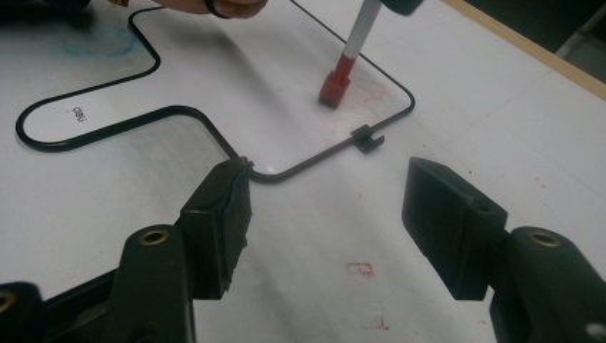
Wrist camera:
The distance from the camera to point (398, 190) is 20 centimeters.
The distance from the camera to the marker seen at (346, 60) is 21 centimeters.
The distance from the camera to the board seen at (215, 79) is 23 centimeters.
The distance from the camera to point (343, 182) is 20 centimeters.
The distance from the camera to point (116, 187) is 17 centimeters.
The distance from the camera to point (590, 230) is 21 centimeters.
